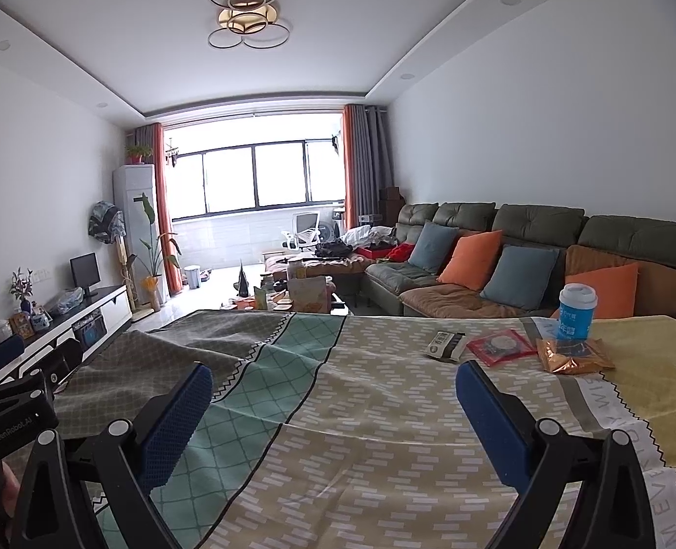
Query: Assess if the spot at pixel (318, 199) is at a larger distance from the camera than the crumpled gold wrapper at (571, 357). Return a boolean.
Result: true
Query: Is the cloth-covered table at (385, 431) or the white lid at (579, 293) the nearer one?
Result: the cloth-covered table
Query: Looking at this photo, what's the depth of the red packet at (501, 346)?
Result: 31.3 cm
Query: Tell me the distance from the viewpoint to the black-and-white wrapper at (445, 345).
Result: 33.0 cm
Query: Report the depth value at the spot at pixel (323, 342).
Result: 38.1 cm
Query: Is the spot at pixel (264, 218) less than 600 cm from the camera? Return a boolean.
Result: true
